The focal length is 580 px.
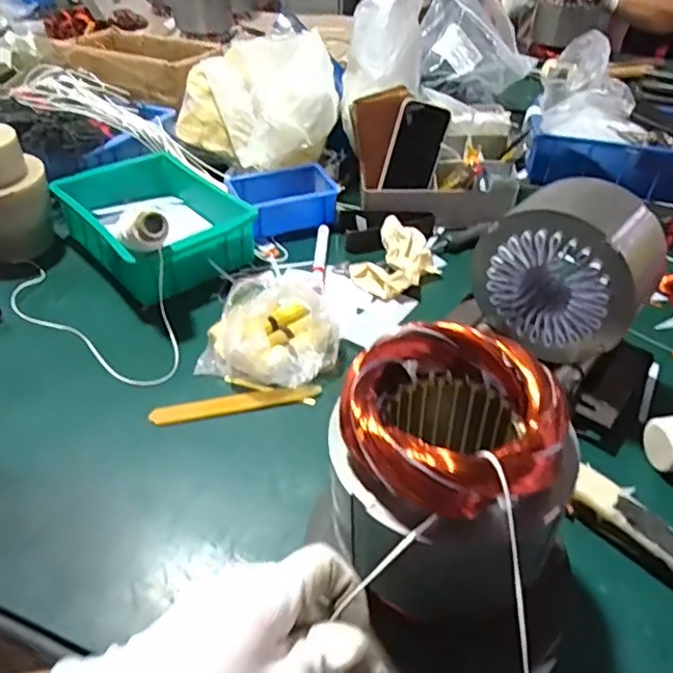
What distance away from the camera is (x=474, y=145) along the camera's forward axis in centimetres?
85.5

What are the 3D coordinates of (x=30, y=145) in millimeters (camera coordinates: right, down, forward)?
(-415, -258, 789)

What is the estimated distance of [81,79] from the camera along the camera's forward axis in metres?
0.971

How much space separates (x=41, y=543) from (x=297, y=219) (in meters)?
0.506

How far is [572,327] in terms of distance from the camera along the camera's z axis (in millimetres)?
534

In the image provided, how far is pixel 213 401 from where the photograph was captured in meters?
0.582

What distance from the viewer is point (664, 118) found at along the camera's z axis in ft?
3.315

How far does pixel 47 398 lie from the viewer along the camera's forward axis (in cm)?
58.1

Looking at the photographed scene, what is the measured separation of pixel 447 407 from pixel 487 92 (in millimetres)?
938

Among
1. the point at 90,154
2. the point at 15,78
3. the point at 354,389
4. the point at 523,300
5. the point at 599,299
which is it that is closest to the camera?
the point at 354,389

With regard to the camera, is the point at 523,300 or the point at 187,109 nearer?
the point at 523,300

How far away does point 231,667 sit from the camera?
0.861 feet

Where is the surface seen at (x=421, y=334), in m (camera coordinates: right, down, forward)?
(0.056, -0.001, 0.382)

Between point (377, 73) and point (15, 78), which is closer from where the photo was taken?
point (377, 73)

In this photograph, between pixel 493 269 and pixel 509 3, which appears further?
pixel 509 3

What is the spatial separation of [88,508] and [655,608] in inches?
18.01

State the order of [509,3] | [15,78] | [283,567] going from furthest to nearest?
[509,3], [15,78], [283,567]

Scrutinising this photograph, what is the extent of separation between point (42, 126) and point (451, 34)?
766mm

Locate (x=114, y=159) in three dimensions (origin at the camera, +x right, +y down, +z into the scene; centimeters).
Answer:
(-31.9, -25.4, 83.6)

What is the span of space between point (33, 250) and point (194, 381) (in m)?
0.327

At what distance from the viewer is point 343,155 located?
0.928m

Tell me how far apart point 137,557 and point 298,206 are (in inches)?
19.71

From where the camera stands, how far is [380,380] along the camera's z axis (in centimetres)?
36.9
